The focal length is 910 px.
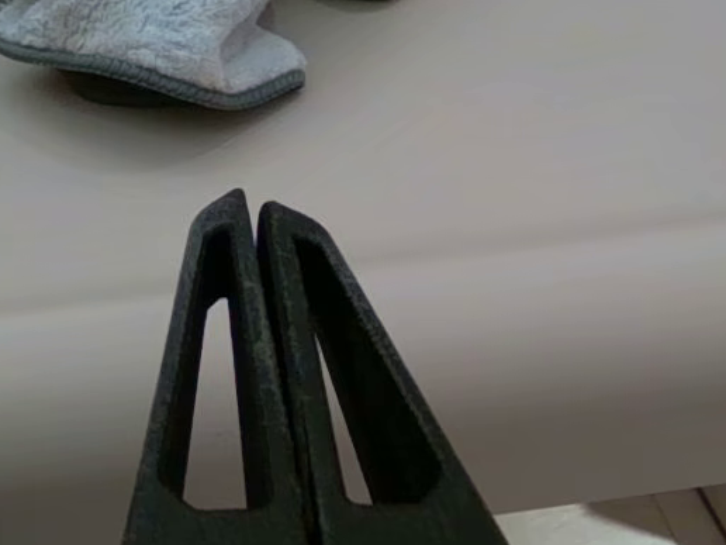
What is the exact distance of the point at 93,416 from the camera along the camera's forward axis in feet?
0.668

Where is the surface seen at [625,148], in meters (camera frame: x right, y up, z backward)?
(0.072, 0.035, -0.274)

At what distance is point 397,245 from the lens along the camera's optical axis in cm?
23.9

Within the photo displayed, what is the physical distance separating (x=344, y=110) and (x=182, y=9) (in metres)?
0.062

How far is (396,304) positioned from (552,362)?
0.040m

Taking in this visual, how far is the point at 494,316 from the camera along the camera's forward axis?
226 millimetres

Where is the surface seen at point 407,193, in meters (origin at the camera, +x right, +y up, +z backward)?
(0.011, 0.022, -0.255)

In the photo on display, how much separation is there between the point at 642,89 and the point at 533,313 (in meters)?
0.104

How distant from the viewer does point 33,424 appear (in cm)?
20.1

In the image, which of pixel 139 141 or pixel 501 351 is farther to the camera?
pixel 139 141

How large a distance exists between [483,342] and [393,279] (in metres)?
0.026

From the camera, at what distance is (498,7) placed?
1.078 ft

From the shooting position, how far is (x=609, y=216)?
0.253 m

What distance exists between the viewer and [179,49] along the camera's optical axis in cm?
24.0

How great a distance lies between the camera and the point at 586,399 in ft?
0.770

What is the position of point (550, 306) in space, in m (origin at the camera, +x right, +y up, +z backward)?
(0.044, -0.008, -0.230)

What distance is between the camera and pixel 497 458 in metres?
0.240

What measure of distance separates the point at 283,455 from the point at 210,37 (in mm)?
180

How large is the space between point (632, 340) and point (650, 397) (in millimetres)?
17
